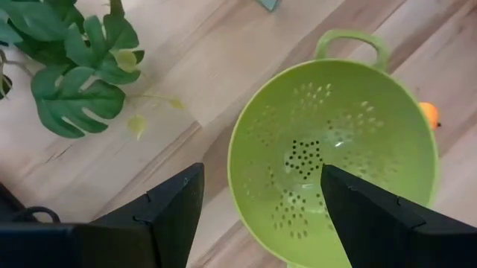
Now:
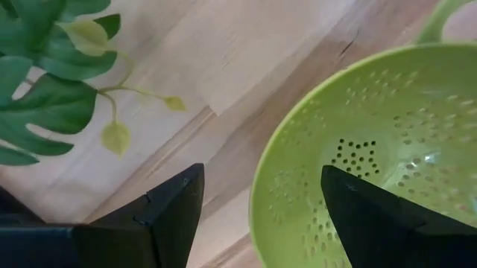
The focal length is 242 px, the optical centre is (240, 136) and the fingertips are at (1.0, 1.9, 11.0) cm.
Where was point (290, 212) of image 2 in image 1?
[261, 197]
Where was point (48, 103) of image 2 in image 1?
[97, 97]
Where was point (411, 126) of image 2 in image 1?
[339, 127]
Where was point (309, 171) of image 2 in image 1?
[274, 165]
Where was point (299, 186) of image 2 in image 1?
[267, 177]
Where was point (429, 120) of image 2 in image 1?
[349, 120]
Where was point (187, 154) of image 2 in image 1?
[179, 160]
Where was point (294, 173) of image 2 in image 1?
[262, 167]
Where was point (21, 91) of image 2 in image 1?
[85, 85]
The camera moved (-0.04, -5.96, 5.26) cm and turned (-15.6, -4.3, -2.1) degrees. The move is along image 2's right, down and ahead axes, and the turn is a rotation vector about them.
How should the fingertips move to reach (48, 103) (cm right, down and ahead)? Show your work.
In image 1: (97, 97)
Lens distortion: small
With the camera's turn undone = (97, 97) rotated by (15.6, 4.3, 2.1) degrees = (112, 22)
Parallax in y = 22 - 103 = -81 px
Pixels from centre = 22 - 136 = -114 px
Depth = (focal length · move down - pixels from centre · move ahead) / parallax = (242 · (-5.96) - (-114) · 5.26) / (-81) = (-1442.32 - (-599.64)) / (-81) = -842.68 / (-81) = 10.4 cm
Right of the camera = (x - centre x) · depth / focal length = (48 - 240) · 10.4 / 242 = -8.3 cm
Down from the camera = (y - centre y) · depth / focal length = (103 - 136) · 10.4 / 242 = -1.4 cm
From the fingertips = (right, down, depth) - fingertips = (-8.3, -1.4, 10.4) - (1.0, 1.9, 11.0) = (-9.3, -3.3, -0.6) cm
If I closed now, would that point be between the fingertips? no
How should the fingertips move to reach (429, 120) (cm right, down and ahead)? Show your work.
In image 1: (349, 120)
Lens distortion: small
With the camera's turn undone = (349, 120) rotated by (15.6, 4.3, 2.1) degrees = (381, 54)
Parallax in y = 54 - 120 = -66 px
Pixels from centre = 54 - 136 = -82 px
Depth = (focal length · move down - pixels from centre · move ahead) / parallax = (242 · (-5.96) - (-82) · 5.26) / (-66) = (-1442.32 - (-431.32)) / (-66) = -1011 / (-66) = 15.3 cm
Right of the camera ≈ 12.1 cm
Down from the camera ≈ -1.0 cm
From the fingertips = (right, down, depth) - fingertips = (12.1, -1.0, 15.3) - (1.0, 1.9, 11.0) = (11.1, -2.9, 4.3) cm
If I closed now, would that point be between the fingertips? no
